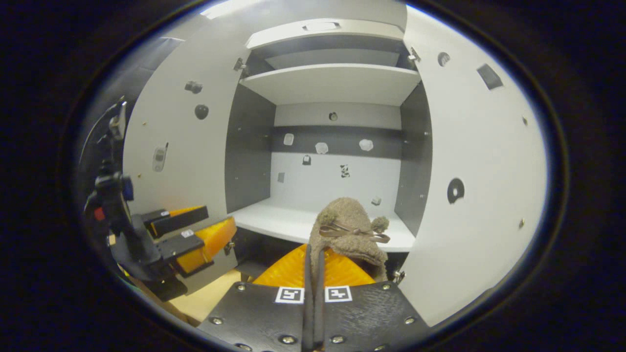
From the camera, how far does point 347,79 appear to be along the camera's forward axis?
0.336 metres

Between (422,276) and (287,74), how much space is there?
585 millimetres

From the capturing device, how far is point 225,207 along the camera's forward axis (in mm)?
364

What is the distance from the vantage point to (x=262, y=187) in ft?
1.907

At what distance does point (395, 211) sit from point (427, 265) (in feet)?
1.118

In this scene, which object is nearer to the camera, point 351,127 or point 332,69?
point 332,69

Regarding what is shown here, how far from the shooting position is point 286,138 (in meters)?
0.590

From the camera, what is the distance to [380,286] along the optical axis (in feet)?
0.198

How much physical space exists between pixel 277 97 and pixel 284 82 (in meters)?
0.123

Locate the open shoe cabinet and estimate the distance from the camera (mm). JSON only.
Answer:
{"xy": [338, 83], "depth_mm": 367}

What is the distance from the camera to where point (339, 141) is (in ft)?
1.773

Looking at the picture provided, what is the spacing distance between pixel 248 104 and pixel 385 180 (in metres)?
0.541

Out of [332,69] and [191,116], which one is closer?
[191,116]

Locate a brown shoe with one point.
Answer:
(348, 230)

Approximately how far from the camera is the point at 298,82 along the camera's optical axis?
373 mm

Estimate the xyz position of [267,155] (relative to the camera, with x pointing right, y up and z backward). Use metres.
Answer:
(-0.181, 0.107, -0.585)

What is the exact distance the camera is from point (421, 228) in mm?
238

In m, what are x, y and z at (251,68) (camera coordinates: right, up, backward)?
(-0.192, 0.391, -0.335)

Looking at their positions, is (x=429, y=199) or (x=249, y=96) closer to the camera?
(x=429, y=199)
